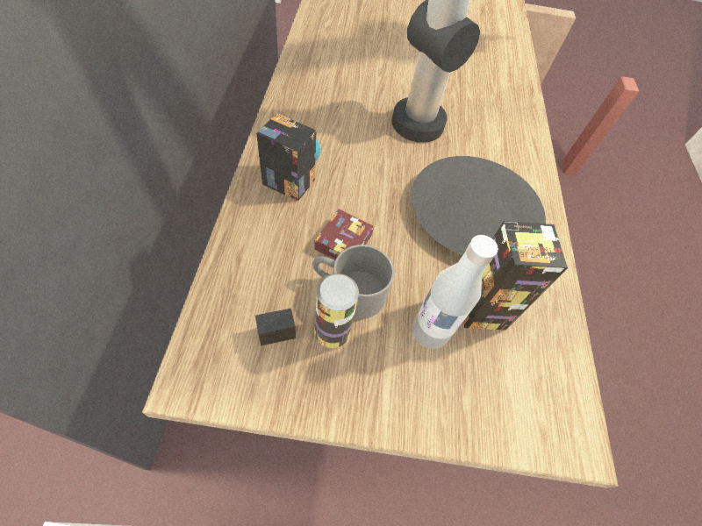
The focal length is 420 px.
Is it more than 80 cm from the camera to the can near (335,309)? (Y/N)
=> N
In this picture, how far from the camera is the surface at (312,152)? Tell me briefly.
=> That's 73.2 cm.
Find the distance between the can near (335,309) and the bottle near (454,294). Tell me briefly.
=> It comes to 14.6 cm.
Could you estimate how far the surface at (580,256) is from the camera? Tell me briefly.
=> The camera is 182.0 cm from the surface at (580,256).
What depth would a depth sensor at the camera report for the box near (342,234)? Tell me briefly.
=> 70.7 cm.
How far is the bottle near (454,294) from where the picture was taken? Tell me briefly.
=> It's 51.8 cm away.
